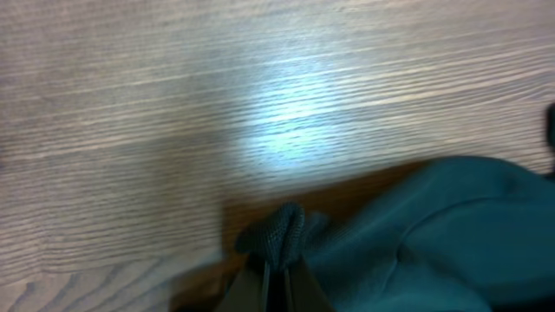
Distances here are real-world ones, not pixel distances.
Distance between the spot at pixel 21,217 and the spot at pixel 340,118 please
Answer: The distance separating the spot at pixel 21,217 and the spot at pixel 340,118 is roughly 25.2 cm.
From where this photo was taken, how far away is the spot at pixel 21,217?
Answer: The image puts the spot at pixel 21,217 at a depth of 20.4 cm.
Please give distance of the spot at pixel 125,92 from the spot at pixel 514,256.
Answer: The Euclidean distance from the spot at pixel 125,92 to the spot at pixel 514,256 measures 35.8 cm.
Tell me the distance between the camera and the spot at pixel 514,256.
Answer: The spot at pixel 514,256 has a depth from the camera of 25.3 cm.
